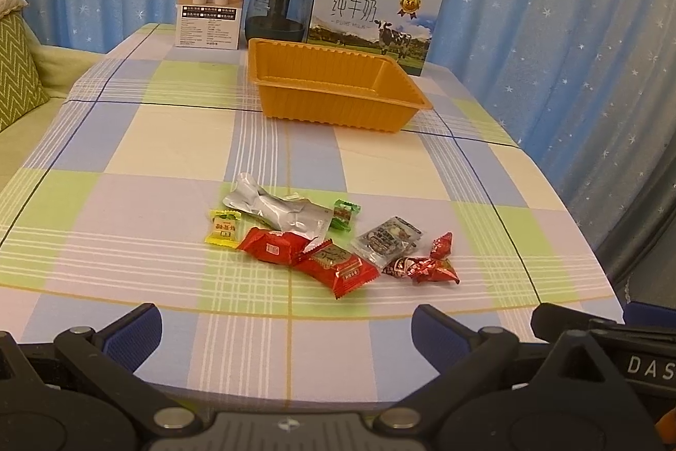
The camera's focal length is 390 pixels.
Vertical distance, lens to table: 28.3 cm
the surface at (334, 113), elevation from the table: 2.8 cm
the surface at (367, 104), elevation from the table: 5.5 cm
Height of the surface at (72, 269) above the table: 0.0 cm
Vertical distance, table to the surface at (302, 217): 1.8 cm
